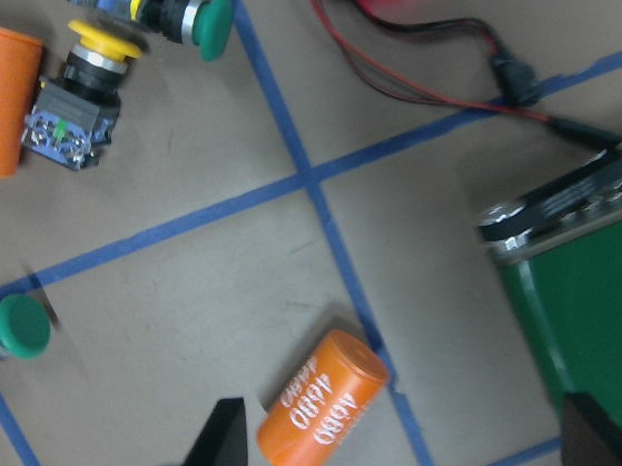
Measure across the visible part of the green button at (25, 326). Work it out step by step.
Actual span ≈ 4.0 cm
Edges: (25, 295), (25, 358)
Span in the image = 358 − 295 = 63 px
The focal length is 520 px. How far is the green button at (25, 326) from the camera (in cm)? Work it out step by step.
Distance from the camera = focal length × actual span / span in the image = 520 × 4.0 / 63 = 33.0 cm
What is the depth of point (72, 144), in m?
0.292
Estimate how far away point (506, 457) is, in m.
0.366
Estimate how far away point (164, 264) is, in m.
0.330
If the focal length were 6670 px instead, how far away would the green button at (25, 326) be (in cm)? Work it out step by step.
Distance from the camera = focal length × actual span / span in the image = 6670 × 4.0 / 63 = 423.5 cm
